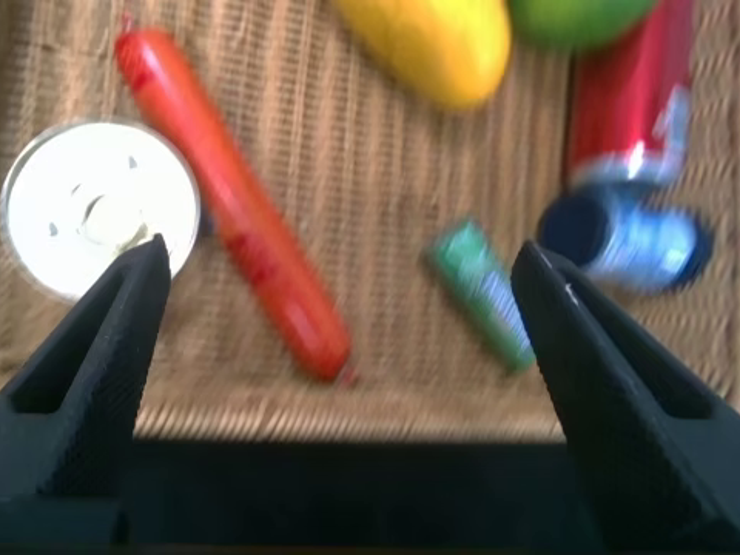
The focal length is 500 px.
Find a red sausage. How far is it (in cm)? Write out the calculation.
Position in the image: (238, 224)
Edges: (129, 30), (340, 372)
Size in the image = sqrt((340 - 129)^2 + (372 - 30)^2) = 402 px
Actual size ≈ 17.0 cm
Depth = focal length * actual size / size in the image = 500 * 17.0 / 402 = 21.1 cm
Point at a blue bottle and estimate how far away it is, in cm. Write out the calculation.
Position in the image: (629, 239)
Edges: (613, 281), (637, 200)
Size in the image = sqrt((637 - 613)^2 + (281 - 200)^2) = 84 px
Actual size ≈ 4.5 cm
Depth = focal length * actual size / size in the image = 500 * 4.5 / 84 = 26.8 cm
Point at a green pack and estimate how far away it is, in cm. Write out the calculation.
Position in the image: (483, 293)
Edges: (447, 232), (527, 369)
Size in the image = sqrt((527 - 447)^2 + (369 - 232)^2) = 159 px
Actual size ≈ 8.5 cm
Depth = focal length * actual size / size in the image = 500 * 8.5 / 159 = 26.7 cm
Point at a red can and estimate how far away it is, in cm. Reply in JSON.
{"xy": [629, 93], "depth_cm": 27.1}
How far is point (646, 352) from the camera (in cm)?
9.1
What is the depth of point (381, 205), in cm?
26.1
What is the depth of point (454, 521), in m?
0.27
